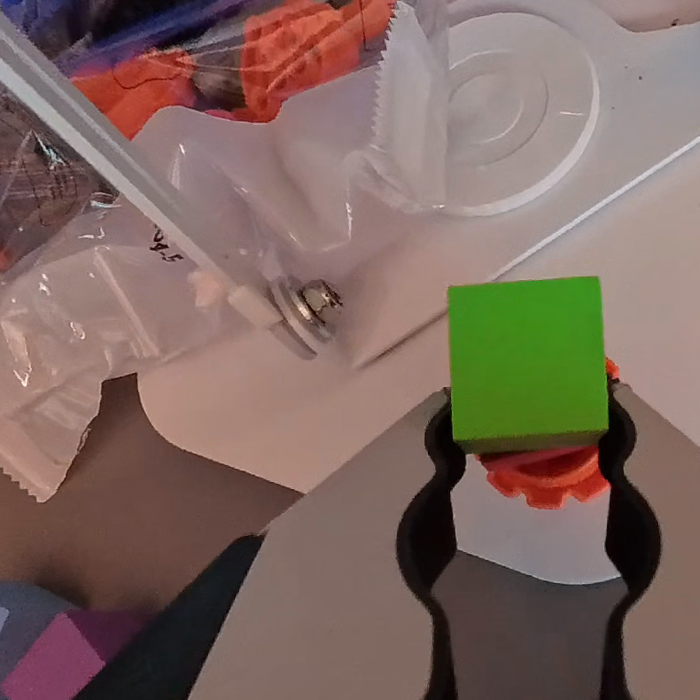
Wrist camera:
Question: Camera distance of the point at [37, 177]?
[A] 0.058 metres [B] 0.272 metres [C] 0.125 metres [D] 0.589 metres
Answer: B

Question: Distance of the point at [483, 313] from camera < 0.09 metres?
[A] No [B] Yes
Answer: A

Question: Measure the point at [88, 136] to the point at [99, 698], straight line.
[A] 0.012 metres [B] 0.025 metres [C] 0.053 metres [D] 0.111 metres
Answer: D

